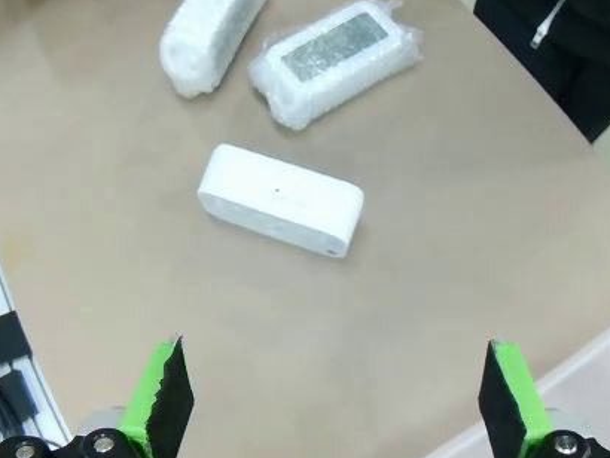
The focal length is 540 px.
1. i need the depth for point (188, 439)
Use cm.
Maybe 43.2 cm.
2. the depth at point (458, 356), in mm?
It's 458 mm away.
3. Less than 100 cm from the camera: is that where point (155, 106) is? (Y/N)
Y
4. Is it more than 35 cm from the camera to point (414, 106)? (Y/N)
Y
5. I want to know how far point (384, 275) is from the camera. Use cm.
I'd say 48.4 cm.
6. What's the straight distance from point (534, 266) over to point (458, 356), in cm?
Straight line: 11.6 cm.
